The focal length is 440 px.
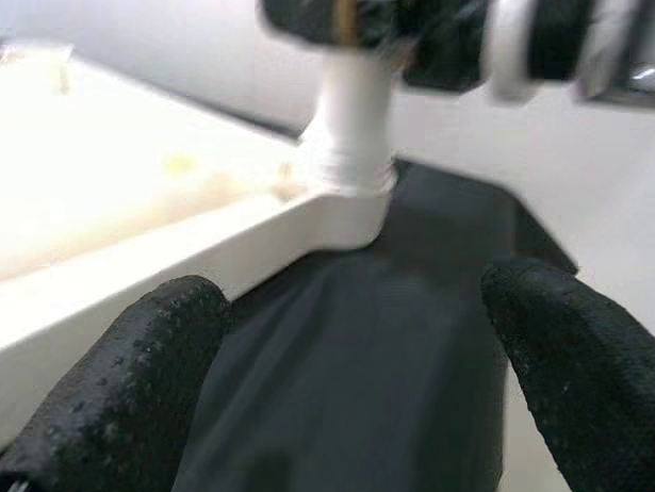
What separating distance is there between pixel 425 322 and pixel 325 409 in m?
0.087

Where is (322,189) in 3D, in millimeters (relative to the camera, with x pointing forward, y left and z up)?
(278, 4, 36)

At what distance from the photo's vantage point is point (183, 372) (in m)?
0.075

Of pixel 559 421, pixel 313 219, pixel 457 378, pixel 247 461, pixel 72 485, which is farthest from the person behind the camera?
pixel 313 219

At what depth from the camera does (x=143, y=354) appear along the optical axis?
0.065m

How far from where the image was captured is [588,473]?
0.216ft

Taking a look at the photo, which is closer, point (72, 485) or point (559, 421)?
point (72, 485)

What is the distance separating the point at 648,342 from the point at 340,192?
0.222 metres

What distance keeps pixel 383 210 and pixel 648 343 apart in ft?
0.795

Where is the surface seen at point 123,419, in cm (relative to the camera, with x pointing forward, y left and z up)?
(5.8, 2.8, -2.4)

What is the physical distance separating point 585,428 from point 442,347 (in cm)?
16.4

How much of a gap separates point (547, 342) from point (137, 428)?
7.0 cm

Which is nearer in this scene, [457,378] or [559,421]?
[559,421]

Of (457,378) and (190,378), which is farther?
(457,378)

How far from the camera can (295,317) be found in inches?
9.14

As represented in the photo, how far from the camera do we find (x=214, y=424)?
169 mm

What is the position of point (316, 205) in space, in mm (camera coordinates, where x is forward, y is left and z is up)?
(274, 7, 26)

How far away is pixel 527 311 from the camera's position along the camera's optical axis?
0.084m

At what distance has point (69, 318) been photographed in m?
0.150

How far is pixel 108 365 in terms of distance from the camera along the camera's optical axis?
6.2cm

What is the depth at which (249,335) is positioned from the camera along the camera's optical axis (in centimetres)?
21.4

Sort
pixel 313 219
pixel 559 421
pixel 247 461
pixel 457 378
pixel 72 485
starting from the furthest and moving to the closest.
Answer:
pixel 313 219 → pixel 457 378 → pixel 247 461 → pixel 559 421 → pixel 72 485

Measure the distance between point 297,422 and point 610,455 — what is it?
13.4cm
